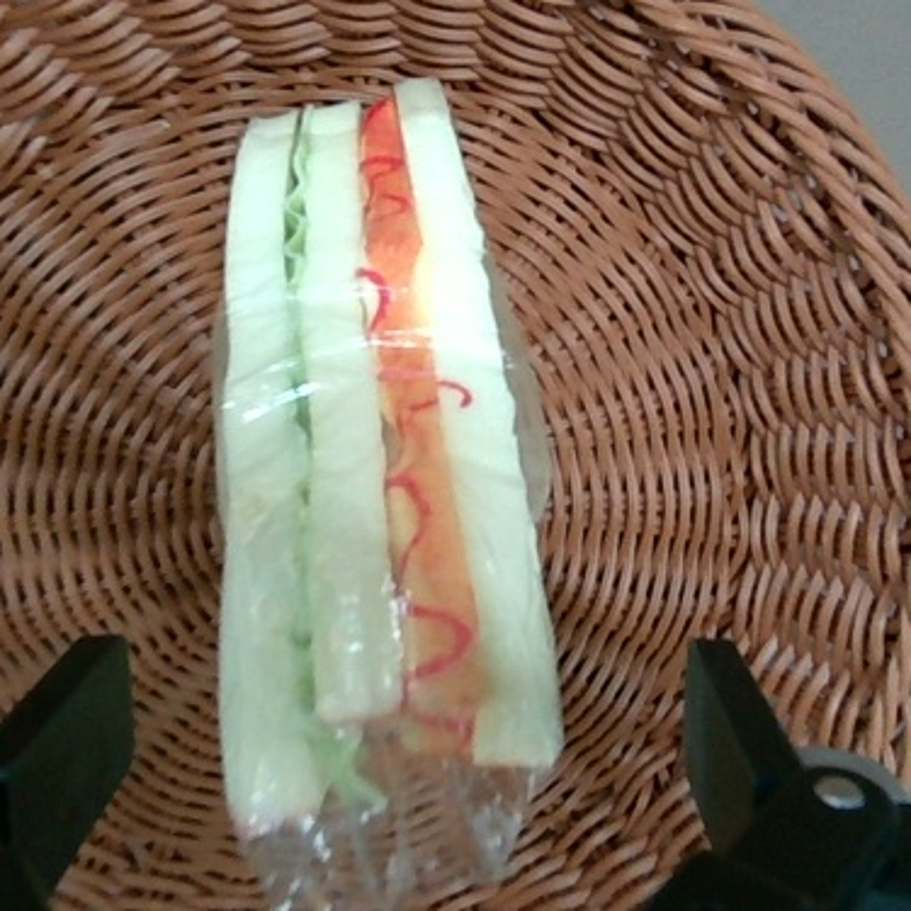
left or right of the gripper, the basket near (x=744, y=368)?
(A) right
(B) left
(A) right
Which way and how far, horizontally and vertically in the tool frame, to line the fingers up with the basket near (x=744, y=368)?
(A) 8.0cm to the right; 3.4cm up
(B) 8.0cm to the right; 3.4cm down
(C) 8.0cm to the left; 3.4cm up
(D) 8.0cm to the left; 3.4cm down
(A) 8.0cm to the right; 3.4cm up
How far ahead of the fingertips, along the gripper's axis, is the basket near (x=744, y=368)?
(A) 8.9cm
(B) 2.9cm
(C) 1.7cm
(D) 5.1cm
(A) 8.9cm
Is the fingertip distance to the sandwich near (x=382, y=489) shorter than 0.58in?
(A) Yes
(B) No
(B) No
